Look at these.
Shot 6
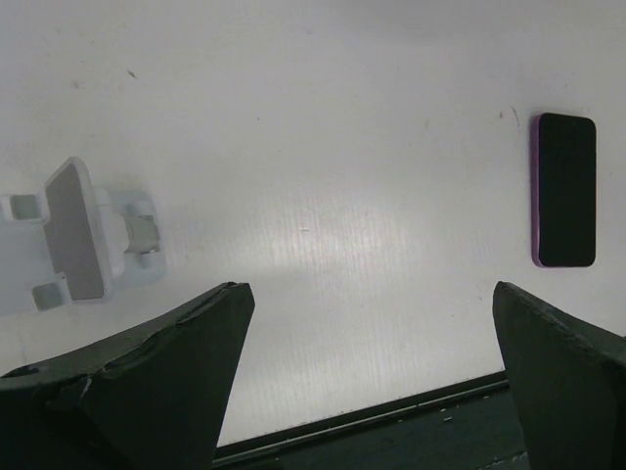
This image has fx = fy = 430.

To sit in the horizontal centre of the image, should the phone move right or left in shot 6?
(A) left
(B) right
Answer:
A
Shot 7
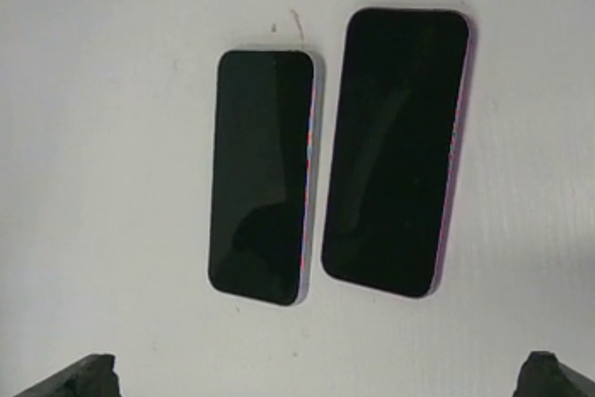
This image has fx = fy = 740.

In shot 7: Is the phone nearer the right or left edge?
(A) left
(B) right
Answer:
B
